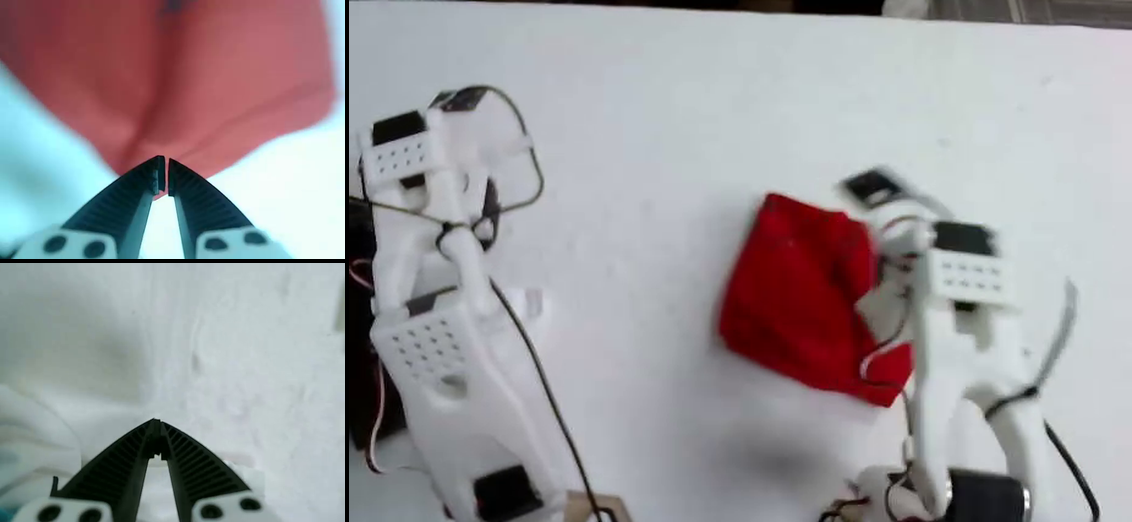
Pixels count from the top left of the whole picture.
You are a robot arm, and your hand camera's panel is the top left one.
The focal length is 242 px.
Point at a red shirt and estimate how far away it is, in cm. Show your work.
Pixel: (178, 81)
Edges: (28, 89), (334, 89)
Span in pixels = 334 − 28 = 306 px
Actual span ≈ 20.0 cm
Distance from the camera = focal length × actual span ÷ span in pixels = 242 × 20.0 ÷ 306 = 15.8 cm
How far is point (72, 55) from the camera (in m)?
0.151
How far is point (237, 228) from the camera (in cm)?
8.2
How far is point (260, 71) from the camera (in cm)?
15.3
